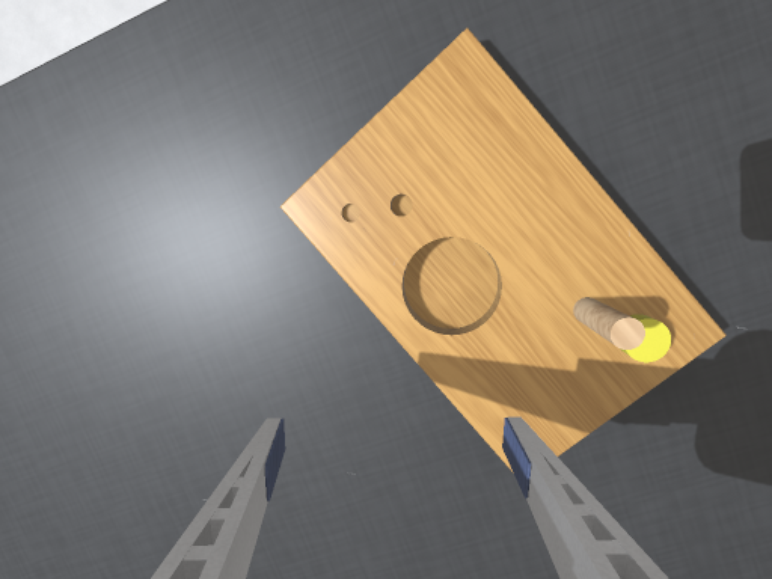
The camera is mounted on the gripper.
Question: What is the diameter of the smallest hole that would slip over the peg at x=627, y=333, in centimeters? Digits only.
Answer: 1.0

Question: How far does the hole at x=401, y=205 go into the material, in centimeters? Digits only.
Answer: 0.6

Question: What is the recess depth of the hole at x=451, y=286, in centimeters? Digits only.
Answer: 1.2

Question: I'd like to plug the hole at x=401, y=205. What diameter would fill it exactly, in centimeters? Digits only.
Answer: 0.9

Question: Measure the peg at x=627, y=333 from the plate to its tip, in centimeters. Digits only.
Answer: 4.0

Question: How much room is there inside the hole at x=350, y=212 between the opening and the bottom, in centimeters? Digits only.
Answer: 0.3

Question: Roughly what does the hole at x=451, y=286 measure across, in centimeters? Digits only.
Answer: 4.0

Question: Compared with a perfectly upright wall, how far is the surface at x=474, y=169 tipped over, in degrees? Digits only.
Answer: 90

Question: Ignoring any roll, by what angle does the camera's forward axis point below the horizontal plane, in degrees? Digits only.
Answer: 80

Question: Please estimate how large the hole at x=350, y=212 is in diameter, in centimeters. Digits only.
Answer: 0.8

